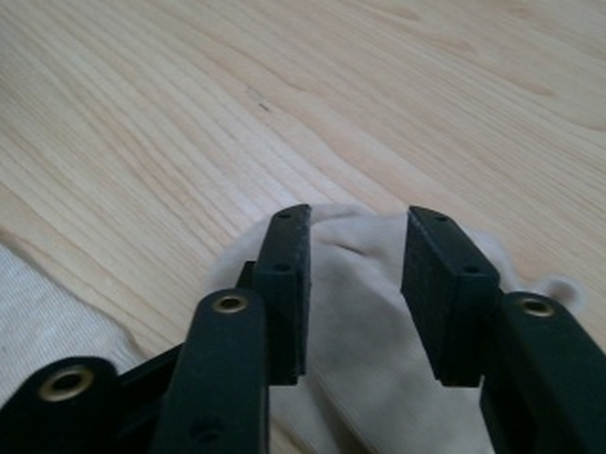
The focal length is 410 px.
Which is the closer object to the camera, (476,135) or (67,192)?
(67,192)

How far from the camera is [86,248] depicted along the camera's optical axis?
5.57 inches

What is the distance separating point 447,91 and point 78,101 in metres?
0.17

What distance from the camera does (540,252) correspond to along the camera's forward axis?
151 mm

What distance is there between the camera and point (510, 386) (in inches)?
2.49

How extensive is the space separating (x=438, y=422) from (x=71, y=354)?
0.10m

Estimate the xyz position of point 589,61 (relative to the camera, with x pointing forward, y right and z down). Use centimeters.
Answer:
(22.0, 16.0, -9.2)

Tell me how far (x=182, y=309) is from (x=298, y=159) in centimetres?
7.3

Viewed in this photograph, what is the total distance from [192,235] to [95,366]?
86 mm

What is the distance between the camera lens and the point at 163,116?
0.17 meters

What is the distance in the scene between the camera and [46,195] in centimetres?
15.1

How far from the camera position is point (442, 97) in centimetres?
19.3

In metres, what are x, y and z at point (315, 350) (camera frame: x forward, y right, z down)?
(0.109, 0.003, 0.033)

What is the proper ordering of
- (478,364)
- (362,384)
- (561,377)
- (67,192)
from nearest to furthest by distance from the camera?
(561,377) → (478,364) → (362,384) → (67,192)

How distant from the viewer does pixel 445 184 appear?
0.17 meters

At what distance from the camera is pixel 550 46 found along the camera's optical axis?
224mm

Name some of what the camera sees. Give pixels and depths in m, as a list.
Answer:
- larger sock (0, 303): 0.125 m

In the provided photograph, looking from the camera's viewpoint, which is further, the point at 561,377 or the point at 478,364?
the point at 478,364
